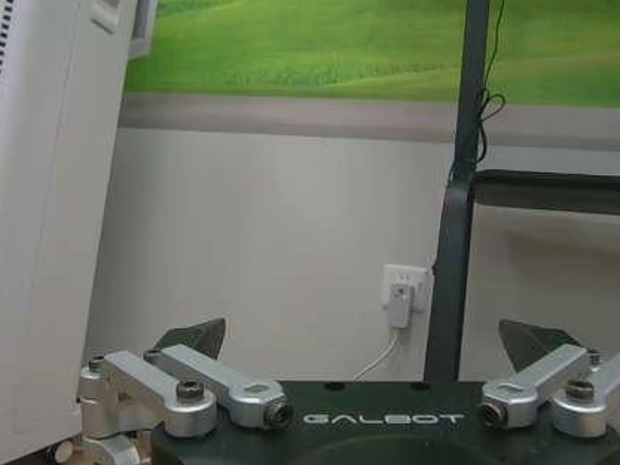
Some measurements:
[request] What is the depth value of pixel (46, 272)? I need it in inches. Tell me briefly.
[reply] Pixel (46, 272) sits 38.9 in from the camera.
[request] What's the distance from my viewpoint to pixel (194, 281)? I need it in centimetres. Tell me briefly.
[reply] Looking through the camera, pixel (194, 281) is about 128.9 cm away.
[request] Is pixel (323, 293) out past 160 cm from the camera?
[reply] No.
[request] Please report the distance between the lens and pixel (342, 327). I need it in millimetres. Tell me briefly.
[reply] Measured from the camera, pixel (342, 327) is 1191 mm away.
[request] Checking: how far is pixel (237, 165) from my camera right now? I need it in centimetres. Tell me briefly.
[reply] The z-distance from the camera to pixel (237, 165) is 127.8 cm.
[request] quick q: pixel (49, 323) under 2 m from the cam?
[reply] Yes.
